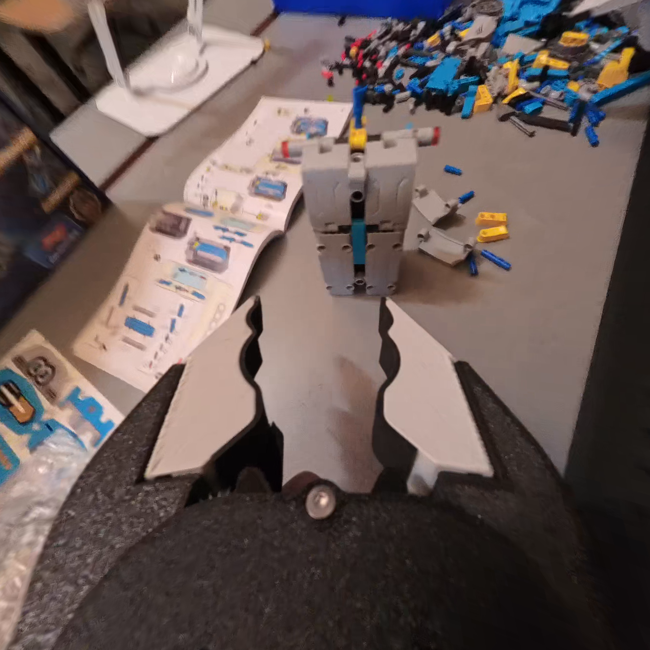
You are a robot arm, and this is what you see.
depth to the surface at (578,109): 26 centimeters
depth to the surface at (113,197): 32 centimeters
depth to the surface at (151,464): 6 centimeters
